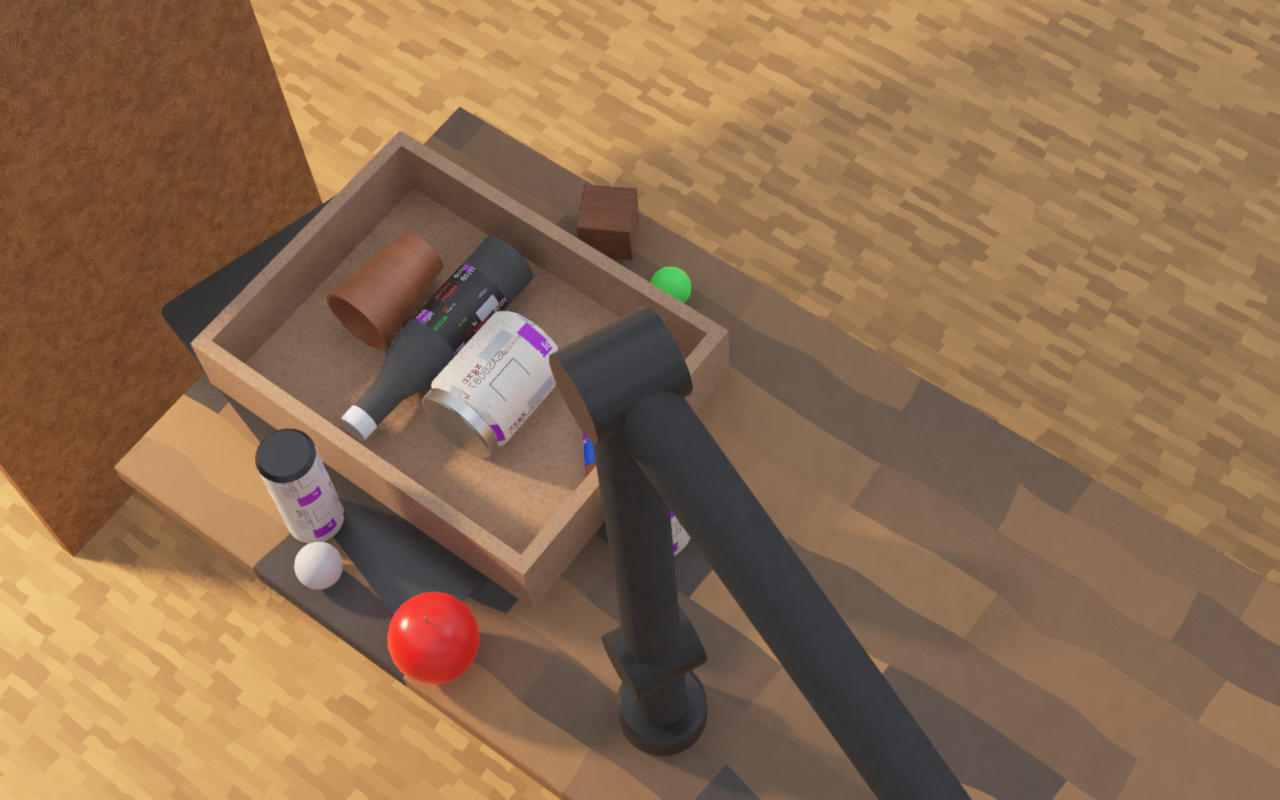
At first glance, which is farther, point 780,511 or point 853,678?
point 780,511

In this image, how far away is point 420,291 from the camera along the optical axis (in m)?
1.786

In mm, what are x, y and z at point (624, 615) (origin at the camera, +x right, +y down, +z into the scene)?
(-11, 159, 1375)

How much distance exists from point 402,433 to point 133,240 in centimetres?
58.5

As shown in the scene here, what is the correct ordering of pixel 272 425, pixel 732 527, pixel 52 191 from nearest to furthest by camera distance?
pixel 732 527
pixel 272 425
pixel 52 191

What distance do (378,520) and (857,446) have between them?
44.8 cm

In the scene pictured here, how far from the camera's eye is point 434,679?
1597mm

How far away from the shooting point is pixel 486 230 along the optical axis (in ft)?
6.088

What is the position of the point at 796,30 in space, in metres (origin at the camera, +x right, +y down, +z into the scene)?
(0.231, -0.546, 2.756)

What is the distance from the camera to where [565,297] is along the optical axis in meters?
1.820

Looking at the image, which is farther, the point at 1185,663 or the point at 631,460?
the point at 1185,663

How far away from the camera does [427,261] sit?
178.5cm

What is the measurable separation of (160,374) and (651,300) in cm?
87.6

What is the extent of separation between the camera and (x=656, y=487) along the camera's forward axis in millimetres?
1076

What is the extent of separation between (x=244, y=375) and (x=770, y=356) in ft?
1.617

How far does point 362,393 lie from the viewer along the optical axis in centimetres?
178.1

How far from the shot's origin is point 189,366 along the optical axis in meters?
2.397
